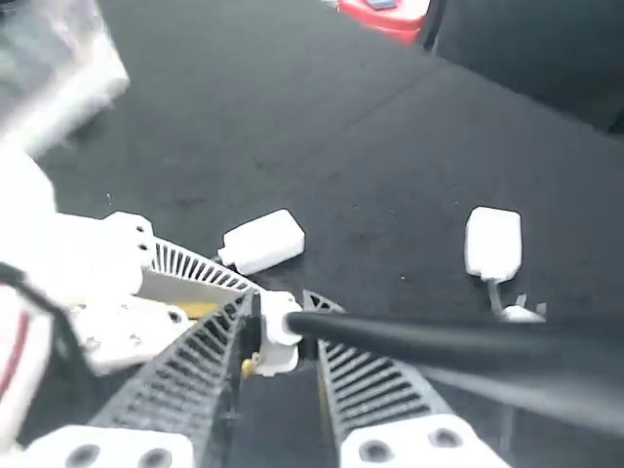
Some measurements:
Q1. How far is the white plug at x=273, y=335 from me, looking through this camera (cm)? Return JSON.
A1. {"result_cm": 11.4}

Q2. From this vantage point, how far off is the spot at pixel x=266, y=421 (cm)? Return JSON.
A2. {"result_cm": 23.6}

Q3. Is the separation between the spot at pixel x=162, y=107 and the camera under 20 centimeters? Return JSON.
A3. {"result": false}

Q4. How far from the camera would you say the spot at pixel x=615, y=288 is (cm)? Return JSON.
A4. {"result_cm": 28.2}

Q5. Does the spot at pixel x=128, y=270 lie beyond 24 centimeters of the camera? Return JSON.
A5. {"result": false}

